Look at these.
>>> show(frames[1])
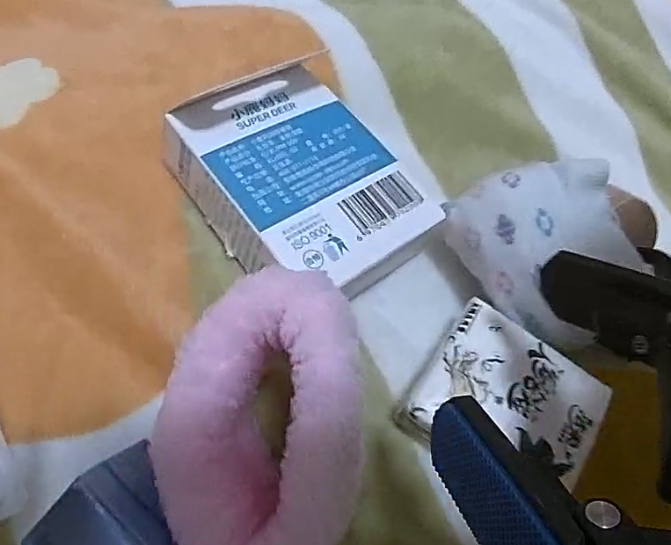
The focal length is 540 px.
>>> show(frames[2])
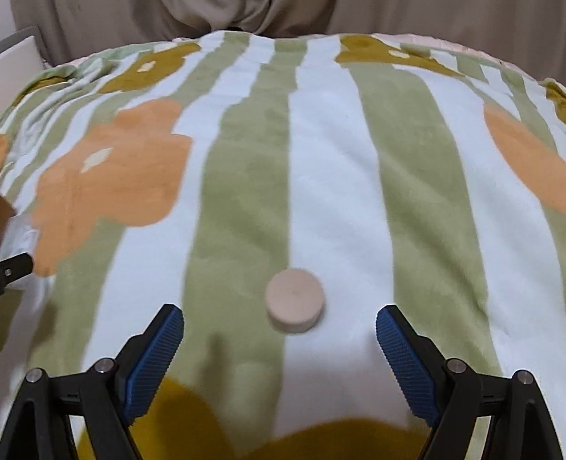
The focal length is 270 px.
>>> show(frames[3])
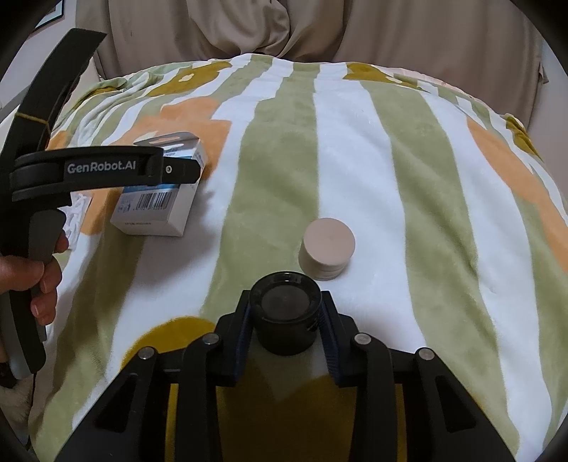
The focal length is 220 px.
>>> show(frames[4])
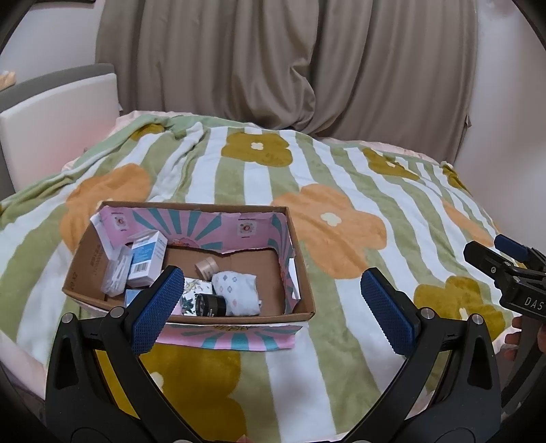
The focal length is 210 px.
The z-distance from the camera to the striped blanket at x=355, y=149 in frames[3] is 17.1cm.
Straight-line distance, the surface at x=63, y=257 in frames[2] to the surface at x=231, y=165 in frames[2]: 17.1cm.
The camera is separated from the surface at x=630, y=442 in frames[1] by 17.4cm.
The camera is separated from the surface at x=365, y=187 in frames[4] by 61.2cm.
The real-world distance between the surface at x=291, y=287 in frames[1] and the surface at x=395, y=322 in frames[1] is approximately 7.7cm.
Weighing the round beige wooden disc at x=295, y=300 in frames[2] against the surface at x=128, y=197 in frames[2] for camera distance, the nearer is the round beige wooden disc at x=295, y=300 in frames[2].
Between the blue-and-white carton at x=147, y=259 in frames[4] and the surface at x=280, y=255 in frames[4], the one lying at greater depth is the surface at x=280, y=255 in frames[4].
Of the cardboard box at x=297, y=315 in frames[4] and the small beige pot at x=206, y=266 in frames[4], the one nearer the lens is the cardboard box.
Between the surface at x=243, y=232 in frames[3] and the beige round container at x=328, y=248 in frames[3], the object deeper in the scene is the surface at x=243, y=232 in frames[3].
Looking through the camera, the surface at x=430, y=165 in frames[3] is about 15.3cm away.
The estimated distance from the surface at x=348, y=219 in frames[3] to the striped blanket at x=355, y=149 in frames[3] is 6.7cm.
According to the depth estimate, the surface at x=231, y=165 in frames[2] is 21.3cm from the camera.
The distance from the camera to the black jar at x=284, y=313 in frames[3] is 9.4cm.
